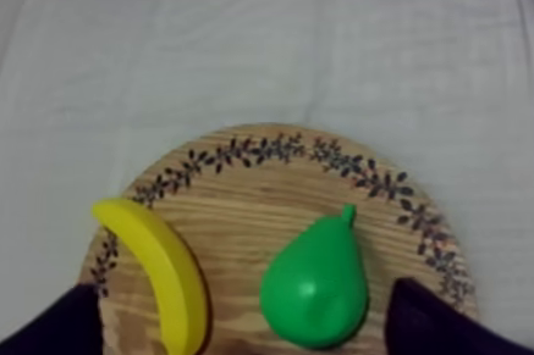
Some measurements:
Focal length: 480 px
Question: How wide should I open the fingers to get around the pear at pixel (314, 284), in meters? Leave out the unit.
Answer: 0.07

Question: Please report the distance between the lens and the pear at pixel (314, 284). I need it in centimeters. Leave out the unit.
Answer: 28

